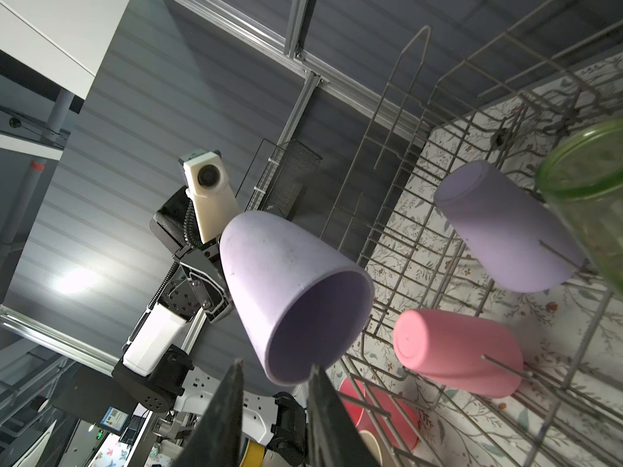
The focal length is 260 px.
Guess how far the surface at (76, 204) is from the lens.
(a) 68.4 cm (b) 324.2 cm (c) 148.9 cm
a
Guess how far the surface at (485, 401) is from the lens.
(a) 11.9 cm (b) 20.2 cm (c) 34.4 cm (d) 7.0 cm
c
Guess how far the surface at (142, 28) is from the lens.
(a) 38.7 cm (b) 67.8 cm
b
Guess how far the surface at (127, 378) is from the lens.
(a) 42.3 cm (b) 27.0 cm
a
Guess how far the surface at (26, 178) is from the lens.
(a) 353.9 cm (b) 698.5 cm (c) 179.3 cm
c
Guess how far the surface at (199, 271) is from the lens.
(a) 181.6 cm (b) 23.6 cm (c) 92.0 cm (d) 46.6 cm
b
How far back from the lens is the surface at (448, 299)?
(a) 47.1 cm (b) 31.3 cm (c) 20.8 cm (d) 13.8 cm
a
